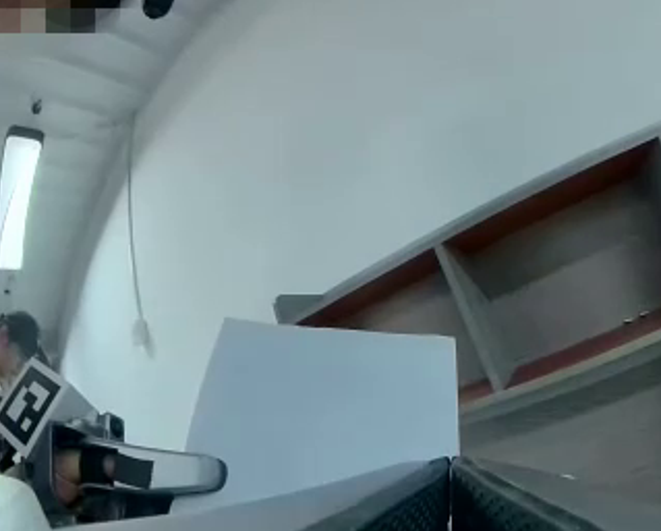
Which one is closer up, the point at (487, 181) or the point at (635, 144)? The point at (635, 144)
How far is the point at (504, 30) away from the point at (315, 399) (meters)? 0.681 metres
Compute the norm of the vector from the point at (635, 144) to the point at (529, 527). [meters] 0.402 metres
